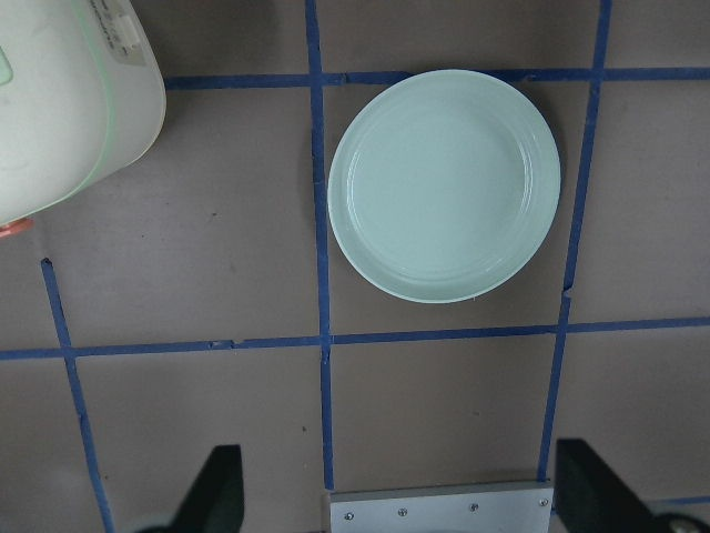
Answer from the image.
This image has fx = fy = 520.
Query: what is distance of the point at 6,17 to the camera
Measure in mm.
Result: approximately 234 millimetres
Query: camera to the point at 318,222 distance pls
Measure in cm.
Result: approximately 46.2 centimetres
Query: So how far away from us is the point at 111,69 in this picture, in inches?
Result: approximately 11.1 inches
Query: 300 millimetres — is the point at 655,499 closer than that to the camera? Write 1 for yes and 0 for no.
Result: 0
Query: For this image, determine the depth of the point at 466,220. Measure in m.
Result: approximately 0.460 metres
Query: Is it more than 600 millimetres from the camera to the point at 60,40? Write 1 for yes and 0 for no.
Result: 0
